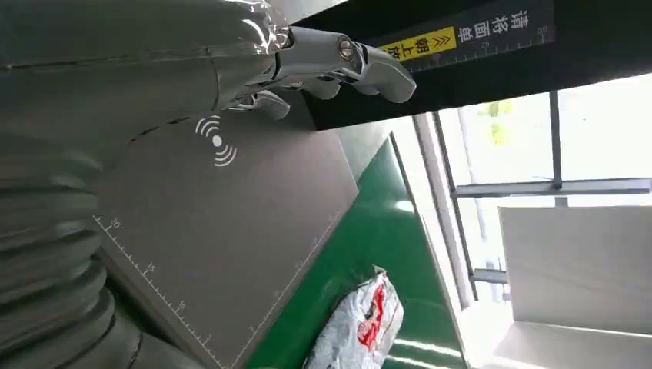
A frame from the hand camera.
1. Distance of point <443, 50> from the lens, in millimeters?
Approximately 346 mm.
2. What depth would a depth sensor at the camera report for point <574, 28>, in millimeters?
Approximately 287 mm.
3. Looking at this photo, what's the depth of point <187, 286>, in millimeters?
Approximately 304 mm.
